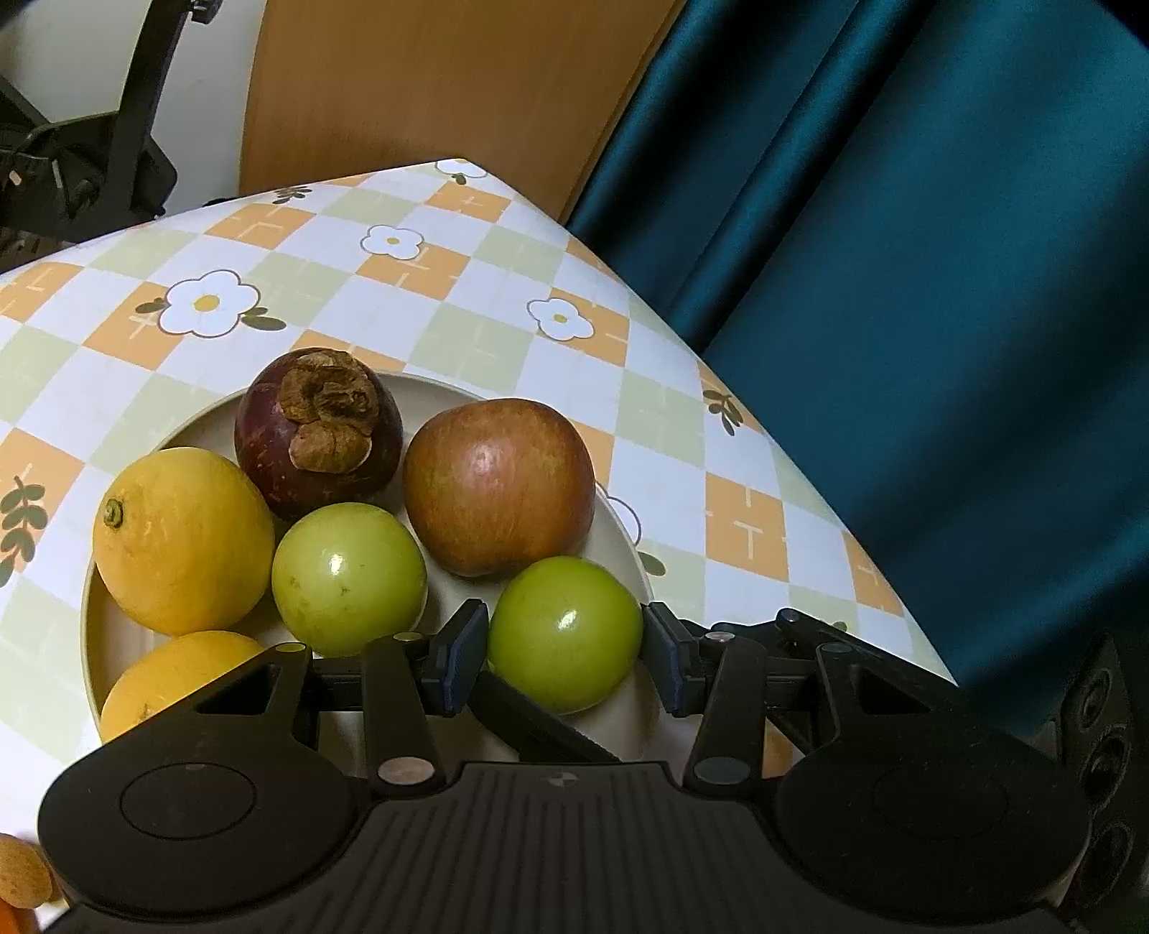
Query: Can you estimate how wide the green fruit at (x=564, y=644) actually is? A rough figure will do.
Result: approximately 4 centimeters
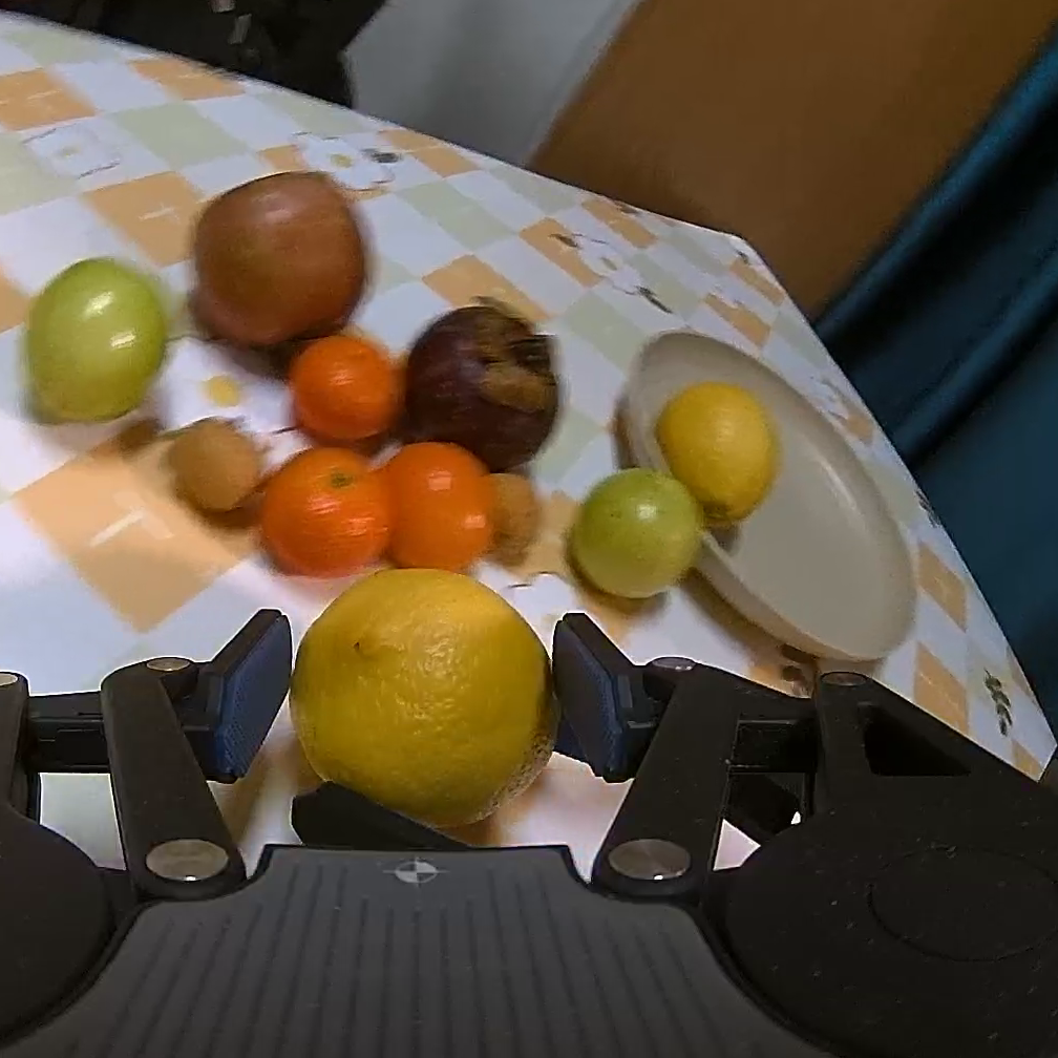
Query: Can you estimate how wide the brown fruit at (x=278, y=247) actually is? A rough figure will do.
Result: approximately 5 centimeters
